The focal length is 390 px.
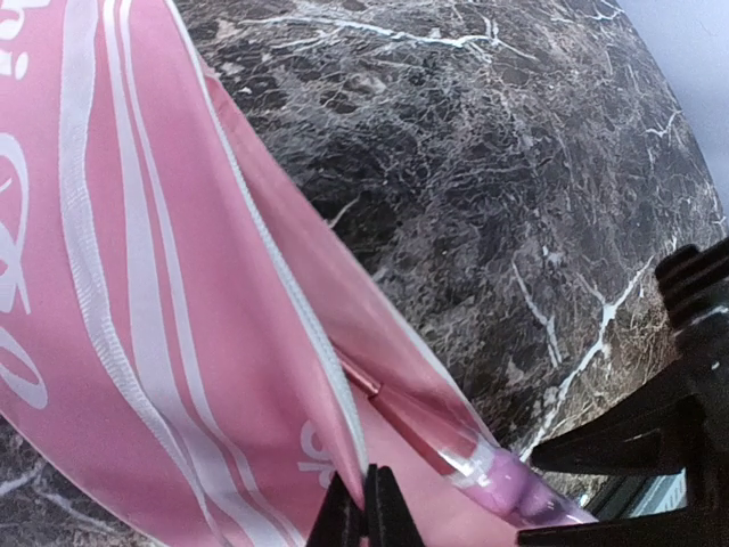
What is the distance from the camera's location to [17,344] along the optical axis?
12.2cm

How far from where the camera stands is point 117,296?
0.142 metres

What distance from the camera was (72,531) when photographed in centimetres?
11.1

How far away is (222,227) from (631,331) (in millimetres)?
286

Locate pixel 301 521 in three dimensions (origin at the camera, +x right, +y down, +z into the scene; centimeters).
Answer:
(-2.3, 10.4, 14.2)

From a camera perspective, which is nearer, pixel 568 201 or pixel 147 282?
pixel 147 282

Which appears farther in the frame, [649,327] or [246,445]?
[649,327]

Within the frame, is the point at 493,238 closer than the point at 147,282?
No

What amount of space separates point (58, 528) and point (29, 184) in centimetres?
15.4

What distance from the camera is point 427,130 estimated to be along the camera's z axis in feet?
0.674

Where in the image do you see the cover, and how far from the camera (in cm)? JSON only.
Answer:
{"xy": [148, 284], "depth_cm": 14.6}

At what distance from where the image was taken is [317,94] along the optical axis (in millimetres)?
186

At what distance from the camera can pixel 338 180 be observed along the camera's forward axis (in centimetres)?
18.1

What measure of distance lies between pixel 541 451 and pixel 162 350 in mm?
164

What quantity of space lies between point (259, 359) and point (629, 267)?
0.277 metres

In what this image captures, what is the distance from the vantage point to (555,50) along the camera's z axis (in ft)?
0.914

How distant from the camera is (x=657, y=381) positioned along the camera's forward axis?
113mm

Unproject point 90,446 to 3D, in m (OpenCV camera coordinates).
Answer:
(-0.110, 0.071, 0.126)
